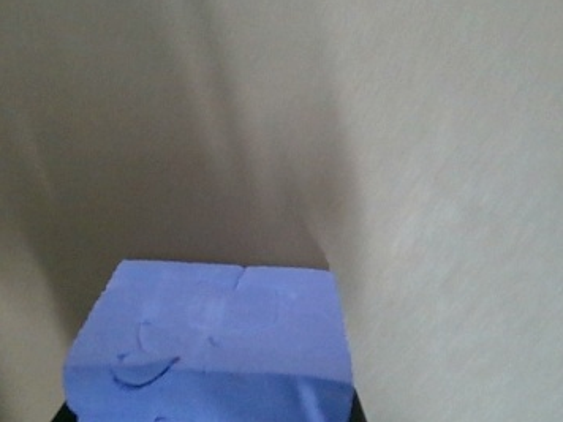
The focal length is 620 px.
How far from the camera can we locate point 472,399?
192 mm

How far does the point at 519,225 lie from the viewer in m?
0.176

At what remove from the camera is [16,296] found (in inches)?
7.20

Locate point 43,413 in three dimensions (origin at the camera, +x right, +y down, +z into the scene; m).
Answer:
(-0.077, 0.065, 0.194)

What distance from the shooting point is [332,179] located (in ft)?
0.566

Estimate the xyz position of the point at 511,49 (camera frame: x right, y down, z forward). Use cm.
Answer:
(6.0, -4.2, 16.2)

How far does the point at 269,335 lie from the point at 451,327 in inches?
2.83

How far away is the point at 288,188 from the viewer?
17.3 centimetres

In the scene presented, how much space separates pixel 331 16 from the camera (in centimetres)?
16.0

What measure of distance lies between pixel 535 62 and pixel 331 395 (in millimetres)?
102

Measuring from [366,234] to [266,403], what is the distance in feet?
0.217

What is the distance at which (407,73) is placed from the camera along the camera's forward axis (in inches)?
6.46

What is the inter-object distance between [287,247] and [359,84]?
50 millimetres

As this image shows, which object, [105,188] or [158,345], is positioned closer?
[158,345]

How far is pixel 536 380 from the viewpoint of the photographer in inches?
7.48

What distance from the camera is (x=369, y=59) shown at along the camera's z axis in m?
0.163

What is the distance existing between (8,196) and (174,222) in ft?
0.161

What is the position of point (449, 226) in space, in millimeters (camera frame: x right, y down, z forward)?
(48, 4, 176)

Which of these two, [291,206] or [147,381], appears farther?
[291,206]
